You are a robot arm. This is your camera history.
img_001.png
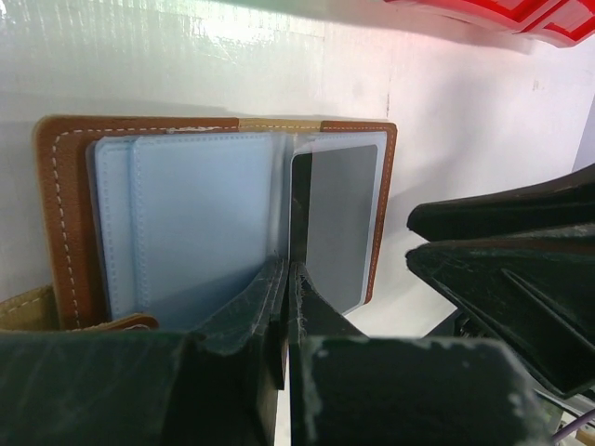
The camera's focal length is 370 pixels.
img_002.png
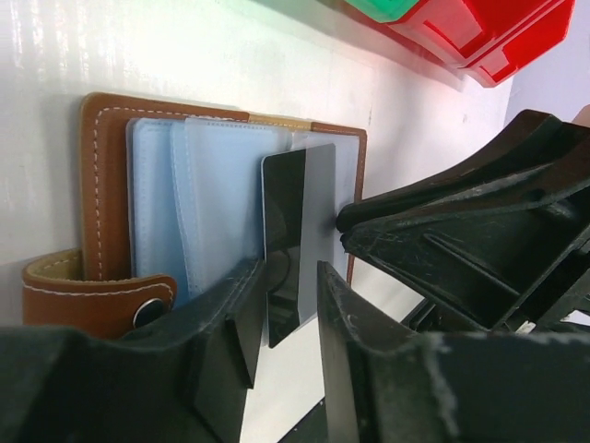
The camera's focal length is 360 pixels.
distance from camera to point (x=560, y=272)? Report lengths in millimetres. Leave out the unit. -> 164
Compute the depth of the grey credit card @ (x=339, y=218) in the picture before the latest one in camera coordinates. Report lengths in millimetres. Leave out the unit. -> 167
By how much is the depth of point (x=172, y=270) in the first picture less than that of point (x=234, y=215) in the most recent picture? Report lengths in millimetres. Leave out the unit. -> 21
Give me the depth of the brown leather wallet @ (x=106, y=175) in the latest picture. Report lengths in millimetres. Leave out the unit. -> 94
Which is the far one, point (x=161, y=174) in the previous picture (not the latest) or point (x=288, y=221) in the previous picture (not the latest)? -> point (x=288, y=221) in the previous picture (not the latest)
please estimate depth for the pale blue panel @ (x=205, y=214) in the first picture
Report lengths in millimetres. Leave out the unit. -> 113
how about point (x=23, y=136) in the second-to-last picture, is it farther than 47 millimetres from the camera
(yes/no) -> yes
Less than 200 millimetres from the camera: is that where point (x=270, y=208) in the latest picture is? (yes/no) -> yes
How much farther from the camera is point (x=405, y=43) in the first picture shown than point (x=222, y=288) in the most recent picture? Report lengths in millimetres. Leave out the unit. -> 72
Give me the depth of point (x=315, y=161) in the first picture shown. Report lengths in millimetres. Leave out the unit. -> 145
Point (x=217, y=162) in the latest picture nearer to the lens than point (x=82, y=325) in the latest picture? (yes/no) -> no
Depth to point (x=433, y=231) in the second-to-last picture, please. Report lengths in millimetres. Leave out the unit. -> 193
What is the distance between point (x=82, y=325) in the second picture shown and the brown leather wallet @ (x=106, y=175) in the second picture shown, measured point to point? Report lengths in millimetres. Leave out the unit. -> 38
